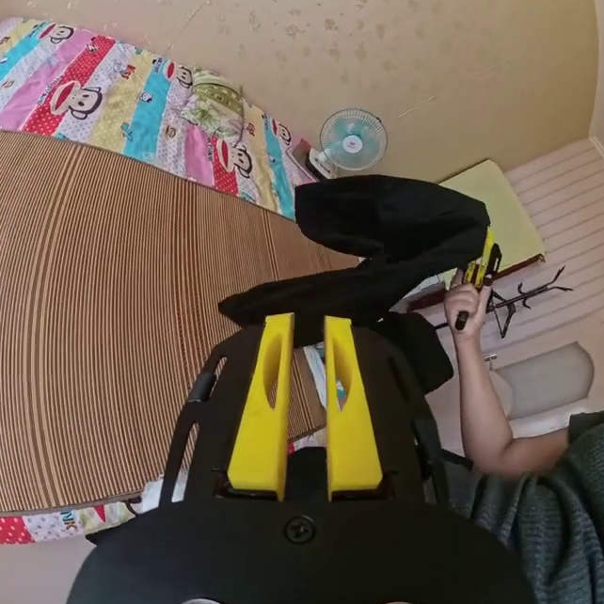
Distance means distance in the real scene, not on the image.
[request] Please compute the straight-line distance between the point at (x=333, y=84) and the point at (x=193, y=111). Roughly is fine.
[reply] 80 centimetres
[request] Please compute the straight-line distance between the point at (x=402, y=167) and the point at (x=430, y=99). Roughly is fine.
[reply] 66 centimetres
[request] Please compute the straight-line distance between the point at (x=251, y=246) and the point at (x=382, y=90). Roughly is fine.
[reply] 127 centimetres
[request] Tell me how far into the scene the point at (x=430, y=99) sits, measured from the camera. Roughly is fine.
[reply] 127 centimetres
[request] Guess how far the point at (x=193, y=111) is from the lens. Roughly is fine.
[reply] 82 centimetres
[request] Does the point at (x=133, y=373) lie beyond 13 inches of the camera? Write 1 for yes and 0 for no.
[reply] 1
